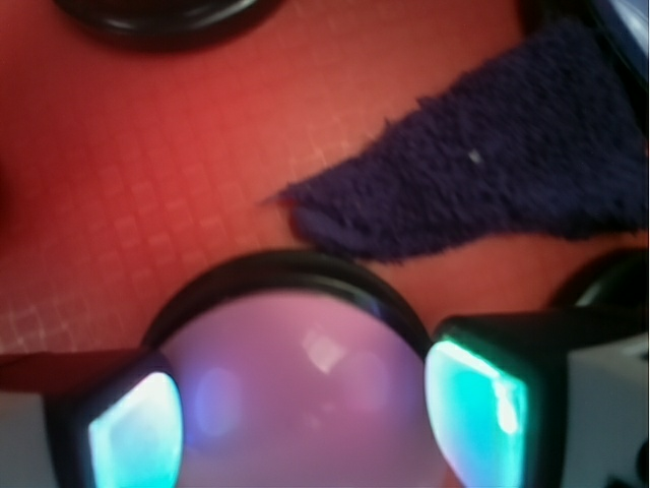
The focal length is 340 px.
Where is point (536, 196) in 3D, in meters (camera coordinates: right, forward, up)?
(0.055, 0.078, 0.013)

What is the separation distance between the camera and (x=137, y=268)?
0.315 feet

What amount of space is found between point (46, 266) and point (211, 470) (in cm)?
7.5

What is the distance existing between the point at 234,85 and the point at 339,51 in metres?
0.033

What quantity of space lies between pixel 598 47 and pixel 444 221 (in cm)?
6.7

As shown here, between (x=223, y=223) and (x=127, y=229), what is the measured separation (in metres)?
0.028

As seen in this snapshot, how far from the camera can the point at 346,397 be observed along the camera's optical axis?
0.221 feet

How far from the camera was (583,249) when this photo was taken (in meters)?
0.102

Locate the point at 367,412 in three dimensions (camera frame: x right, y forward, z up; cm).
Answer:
(1.2, 6.8, -3.4)

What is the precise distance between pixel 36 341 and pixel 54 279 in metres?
0.020

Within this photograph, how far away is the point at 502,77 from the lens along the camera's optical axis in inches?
3.18

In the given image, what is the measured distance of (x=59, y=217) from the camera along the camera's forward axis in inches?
3.71

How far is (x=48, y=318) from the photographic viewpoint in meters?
0.095

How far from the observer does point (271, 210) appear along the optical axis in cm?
9.8

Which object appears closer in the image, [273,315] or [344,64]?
[273,315]

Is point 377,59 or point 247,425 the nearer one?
point 247,425

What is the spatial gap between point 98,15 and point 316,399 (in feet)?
0.375

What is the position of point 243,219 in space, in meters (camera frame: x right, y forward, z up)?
(-0.019, 0.098, 0.009)

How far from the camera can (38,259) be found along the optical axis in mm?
94

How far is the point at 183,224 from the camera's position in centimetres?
9.7
